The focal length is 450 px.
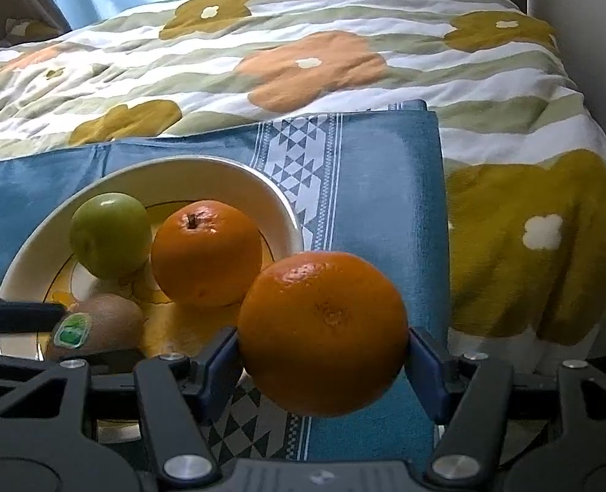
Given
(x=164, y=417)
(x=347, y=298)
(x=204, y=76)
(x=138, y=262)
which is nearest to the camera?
(x=164, y=417)

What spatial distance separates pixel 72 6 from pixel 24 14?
0.21m

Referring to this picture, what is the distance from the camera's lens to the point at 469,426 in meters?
0.07

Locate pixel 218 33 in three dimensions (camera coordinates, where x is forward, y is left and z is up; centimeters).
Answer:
(98.5, 20.4, 49.9)

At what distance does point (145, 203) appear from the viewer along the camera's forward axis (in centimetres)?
31.1

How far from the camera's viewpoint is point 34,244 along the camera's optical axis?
0.28 metres

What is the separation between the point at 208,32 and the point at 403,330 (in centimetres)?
105.8

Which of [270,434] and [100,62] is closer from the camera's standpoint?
[270,434]

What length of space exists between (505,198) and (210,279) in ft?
1.35

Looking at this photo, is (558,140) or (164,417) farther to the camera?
(558,140)

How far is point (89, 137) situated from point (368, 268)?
823mm

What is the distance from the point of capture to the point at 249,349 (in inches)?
4.91

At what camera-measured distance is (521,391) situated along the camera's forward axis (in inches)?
3.26

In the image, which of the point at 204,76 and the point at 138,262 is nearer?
the point at 138,262

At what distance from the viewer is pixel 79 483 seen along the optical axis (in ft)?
0.16

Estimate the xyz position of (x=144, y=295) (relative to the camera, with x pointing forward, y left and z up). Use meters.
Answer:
(0.265, 0.096, -0.030)

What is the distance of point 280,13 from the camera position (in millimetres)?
984

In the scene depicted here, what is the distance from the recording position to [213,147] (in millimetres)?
369

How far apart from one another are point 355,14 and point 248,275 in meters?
0.88

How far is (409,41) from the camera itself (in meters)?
0.82

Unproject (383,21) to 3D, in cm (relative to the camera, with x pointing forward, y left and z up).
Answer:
(88.5, -17.0, 48.2)

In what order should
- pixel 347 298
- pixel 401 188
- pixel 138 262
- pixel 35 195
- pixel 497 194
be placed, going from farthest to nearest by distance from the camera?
pixel 497 194 → pixel 35 195 → pixel 401 188 → pixel 138 262 → pixel 347 298

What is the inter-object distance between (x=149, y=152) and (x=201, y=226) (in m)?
0.19
